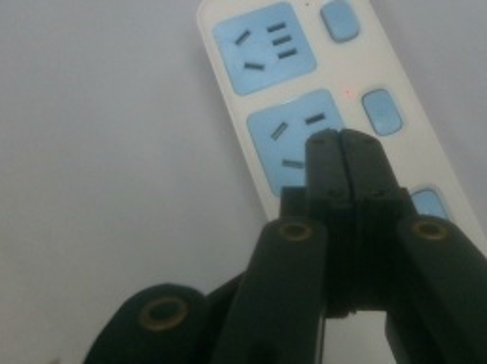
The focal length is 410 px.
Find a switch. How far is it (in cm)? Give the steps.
Position in the image: (381, 110)
Edges: (371, 91), (393, 133)
Span in pixels = √((393 - 371)² + (133 - 91)²) = 47 px
Actual span ≈ 1.9 cm
Distance from the camera = focal length × actual span / span in pixels = 410 × 1.9 / 47 = 16.6 cm
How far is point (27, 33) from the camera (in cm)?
19.9
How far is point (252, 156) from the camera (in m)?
0.15
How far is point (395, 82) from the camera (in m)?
0.16
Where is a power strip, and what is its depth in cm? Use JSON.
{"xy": [300, 59], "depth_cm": 16.5}
